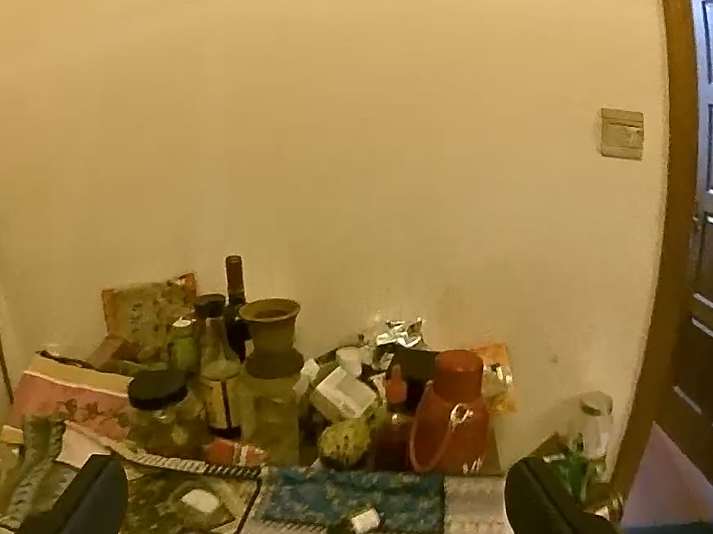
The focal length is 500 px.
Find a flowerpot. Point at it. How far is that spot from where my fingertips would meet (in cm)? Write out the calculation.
Where the fingertips would meet: pixel (315, 468), depth ≈ 12.9 cm
Flowerpot: pixel (270, 317), depth ≈ 70.0 cm
Ahead = object depth - fingertip depth = 70.0 - 12.9 = 57.1 cm
Right of the fingertips ≈ -5.8 cm
Down from the fingertips ≈ -5.3 cm
Straight-line distance = √(ahead² + right² + down²) = √(57.1² + (-5.8)² + (-5.3)²) = 57.6 cm
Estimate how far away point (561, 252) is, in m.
0.838
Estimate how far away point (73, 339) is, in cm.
115.6
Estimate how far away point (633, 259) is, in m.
0.804
